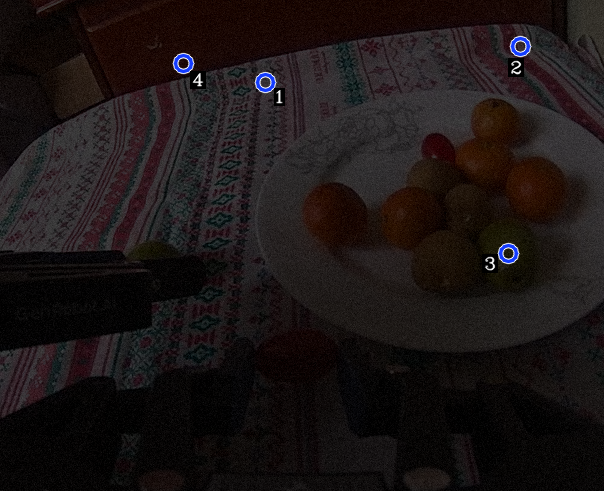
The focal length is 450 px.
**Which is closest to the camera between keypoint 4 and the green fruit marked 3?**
the green fruit marked 3

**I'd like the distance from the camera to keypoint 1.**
approx. 372 millimetres

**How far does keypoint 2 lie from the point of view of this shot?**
approx. 341 millimetres

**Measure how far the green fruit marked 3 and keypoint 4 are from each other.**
approx. 327 millimetres

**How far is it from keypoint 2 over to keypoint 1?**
approx. 232 millimetres

